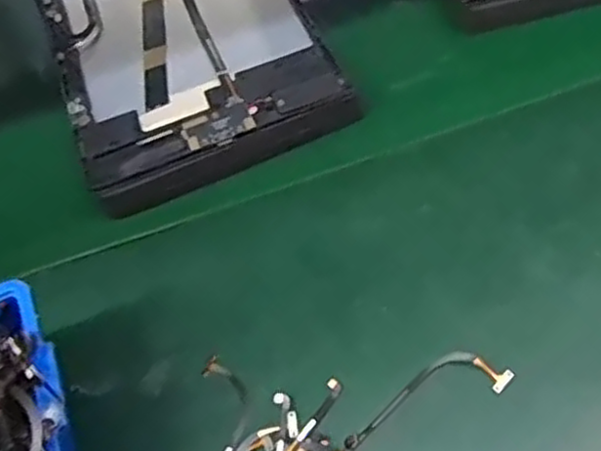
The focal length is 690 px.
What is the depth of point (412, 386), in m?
0.312
